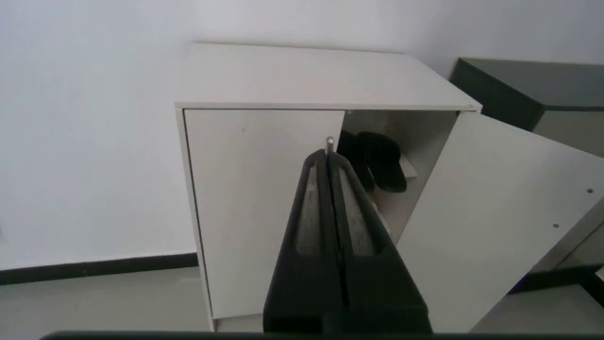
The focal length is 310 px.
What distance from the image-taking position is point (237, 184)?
1.698ft

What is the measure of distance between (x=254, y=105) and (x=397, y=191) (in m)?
0.369

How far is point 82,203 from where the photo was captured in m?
0.821

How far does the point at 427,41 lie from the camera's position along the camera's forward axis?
72.4cm

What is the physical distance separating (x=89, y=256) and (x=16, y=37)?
64.2 centimetres

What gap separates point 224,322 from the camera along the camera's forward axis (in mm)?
909

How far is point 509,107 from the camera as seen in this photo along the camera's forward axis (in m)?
0.631

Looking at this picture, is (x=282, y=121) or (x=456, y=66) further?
(x=456, y=66)

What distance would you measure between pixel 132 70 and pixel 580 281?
5.686 feet

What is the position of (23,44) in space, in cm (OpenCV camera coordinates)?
(-52.2, -24.2, 57.9)

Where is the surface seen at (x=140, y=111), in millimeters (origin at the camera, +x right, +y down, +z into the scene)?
(-364, -140, 698)

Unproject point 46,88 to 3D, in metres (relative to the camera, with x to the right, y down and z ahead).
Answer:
(-0.523, -0.176, 0.632)

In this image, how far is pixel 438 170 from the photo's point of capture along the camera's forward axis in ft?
2.019

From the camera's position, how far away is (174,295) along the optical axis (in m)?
0.982

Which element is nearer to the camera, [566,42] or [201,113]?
[201,113]

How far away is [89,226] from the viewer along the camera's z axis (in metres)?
0.872

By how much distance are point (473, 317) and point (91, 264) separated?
1.086m

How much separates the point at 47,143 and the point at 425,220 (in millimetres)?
875

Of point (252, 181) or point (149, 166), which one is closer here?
point (252, 181)

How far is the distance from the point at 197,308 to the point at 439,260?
72.4 centimetres

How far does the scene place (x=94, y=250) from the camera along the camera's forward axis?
3.071 feet
